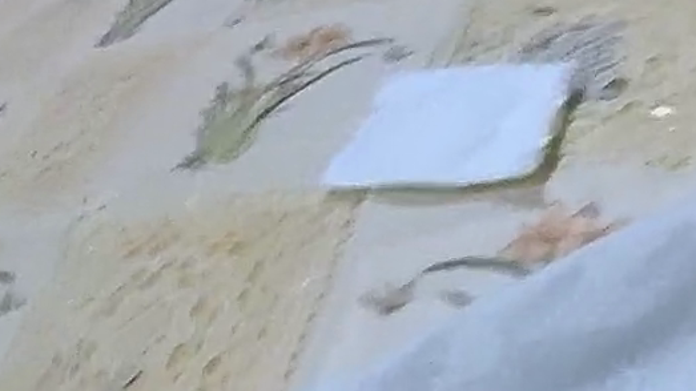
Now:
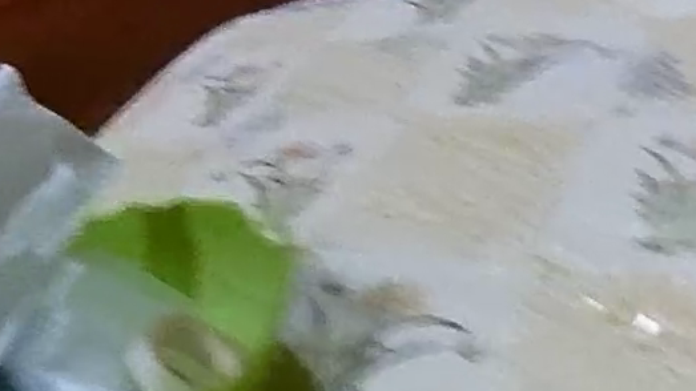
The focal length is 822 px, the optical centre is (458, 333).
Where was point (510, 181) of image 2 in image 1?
[106, 117]
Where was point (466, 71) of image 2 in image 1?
[122, 9]
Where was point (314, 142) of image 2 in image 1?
out of view
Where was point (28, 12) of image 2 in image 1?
out of view
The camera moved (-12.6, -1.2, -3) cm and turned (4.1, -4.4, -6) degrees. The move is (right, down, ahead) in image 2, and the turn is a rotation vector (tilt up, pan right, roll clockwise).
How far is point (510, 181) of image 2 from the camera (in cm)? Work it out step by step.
Match in image 1: (106, 117)
Lens distortion: too large to triangulate
Depth by eye ≈ 33.4 cm
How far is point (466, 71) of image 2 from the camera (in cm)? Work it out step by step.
Match in image 1: (122, 9)
Lens distortion: too large to triangulate
Depth by eye ≈ 41.5 cm
